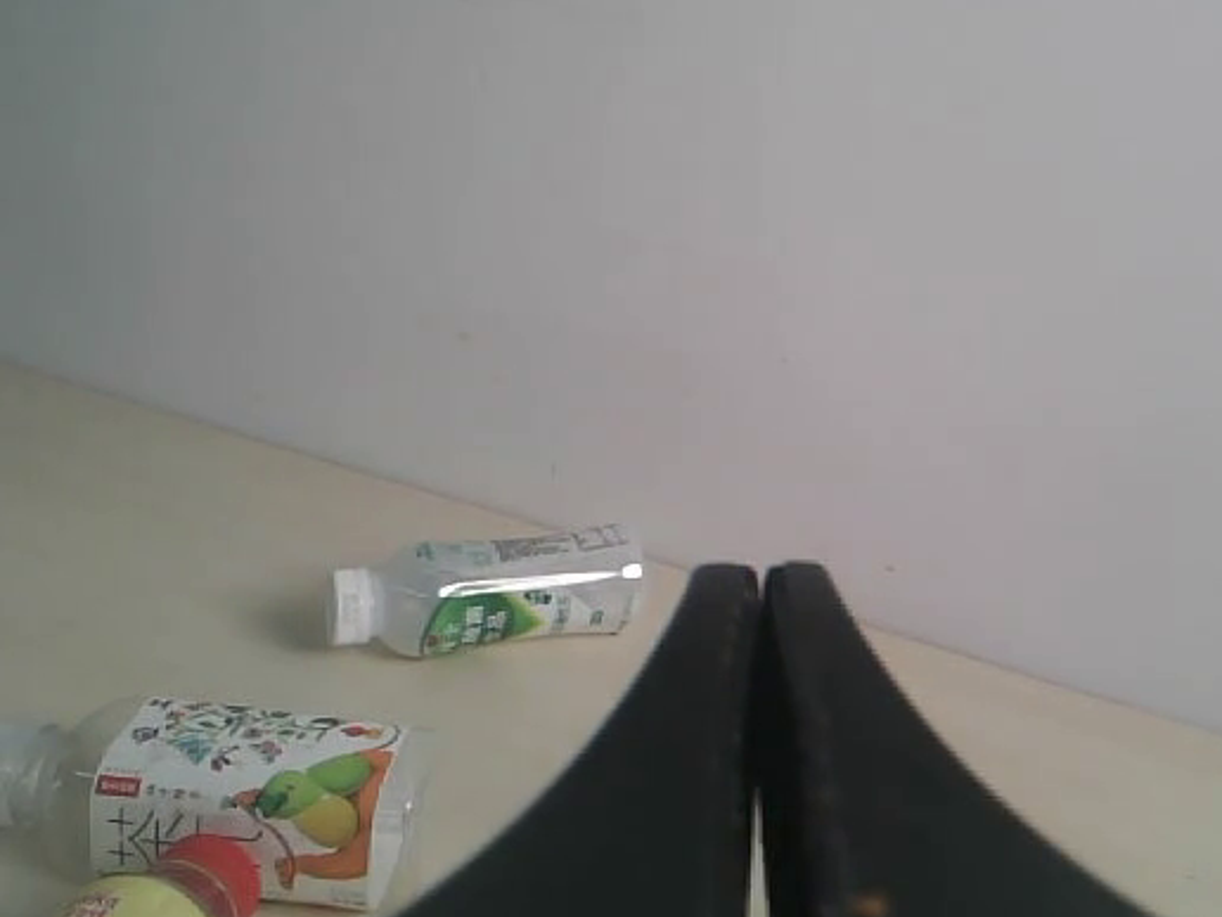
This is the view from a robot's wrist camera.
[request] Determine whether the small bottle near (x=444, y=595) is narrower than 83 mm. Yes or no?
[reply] yes
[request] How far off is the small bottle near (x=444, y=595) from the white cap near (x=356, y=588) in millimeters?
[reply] 46
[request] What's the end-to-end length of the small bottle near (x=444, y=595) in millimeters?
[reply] 175
